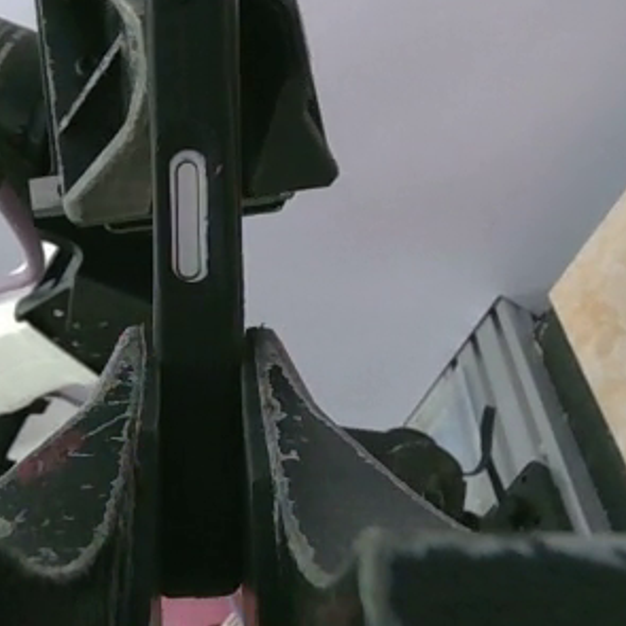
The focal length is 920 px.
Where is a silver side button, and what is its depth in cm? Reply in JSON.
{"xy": [183, 166], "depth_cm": 12.7}
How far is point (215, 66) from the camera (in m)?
0.13
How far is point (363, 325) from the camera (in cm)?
80.7
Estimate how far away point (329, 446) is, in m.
0.10
